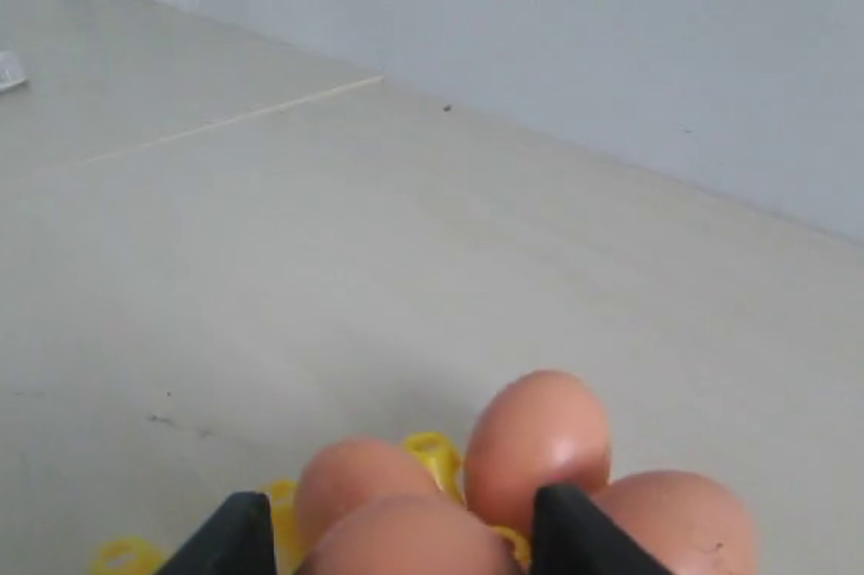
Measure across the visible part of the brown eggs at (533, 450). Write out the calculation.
Physical span ≈ 4.9 cm
Edges: (466, 494), (603, 406)
Span in pixels = √((603 - 466)² + (494 - 406)²) = 163 px
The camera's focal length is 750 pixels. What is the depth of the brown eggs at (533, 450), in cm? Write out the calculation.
Depth = focal length · physical span / span in pixels = 750 · 4.9 / 163 = 22.5 cm
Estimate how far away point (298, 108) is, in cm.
67.0
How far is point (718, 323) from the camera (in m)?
0.355
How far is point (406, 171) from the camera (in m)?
0.534
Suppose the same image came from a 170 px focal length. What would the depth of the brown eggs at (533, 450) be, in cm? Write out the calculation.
Depth = focal length · physical span / span in pixels = 170 · 4.9 / 163 = 5.1 cm
